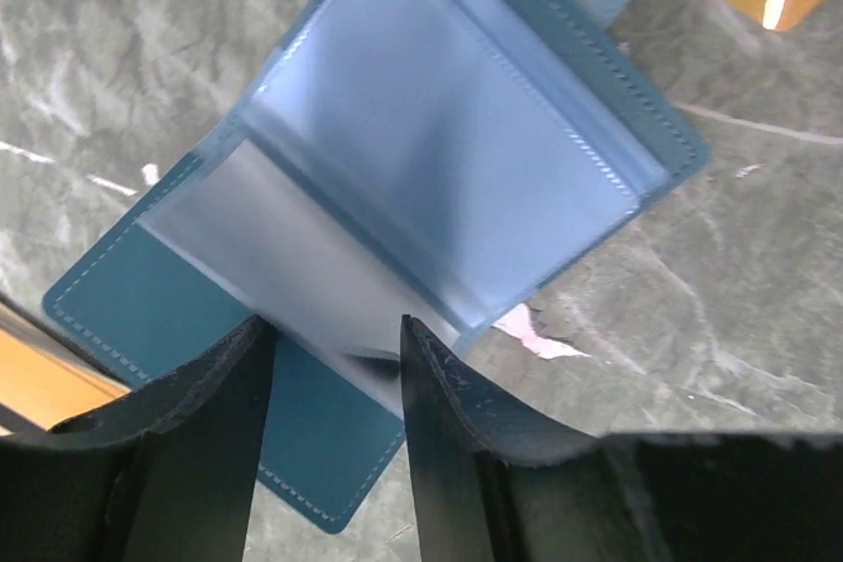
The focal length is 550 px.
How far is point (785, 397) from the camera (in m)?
0.171
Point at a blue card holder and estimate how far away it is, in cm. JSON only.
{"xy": [447, 142], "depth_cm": 14.5}
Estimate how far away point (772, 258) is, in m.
0.154
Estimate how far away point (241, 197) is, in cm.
14.9
